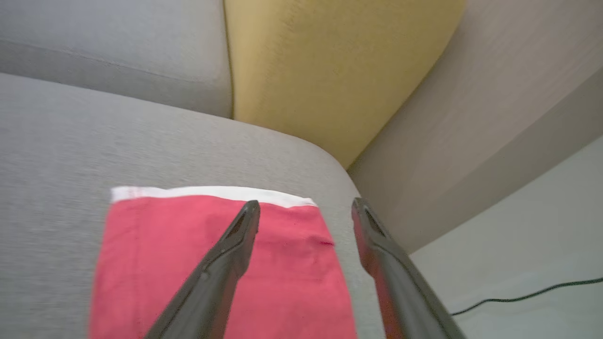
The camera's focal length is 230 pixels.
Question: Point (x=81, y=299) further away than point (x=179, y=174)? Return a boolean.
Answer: False

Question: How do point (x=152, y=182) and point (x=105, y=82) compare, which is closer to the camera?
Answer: Looks like point (x=152, y=182).

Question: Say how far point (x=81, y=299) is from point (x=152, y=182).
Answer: roughly 99 millimetres

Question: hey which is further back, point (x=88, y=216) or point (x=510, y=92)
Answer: Farther: point (x=510, y=92)

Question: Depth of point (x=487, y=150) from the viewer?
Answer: 333 millimetres from the camera.

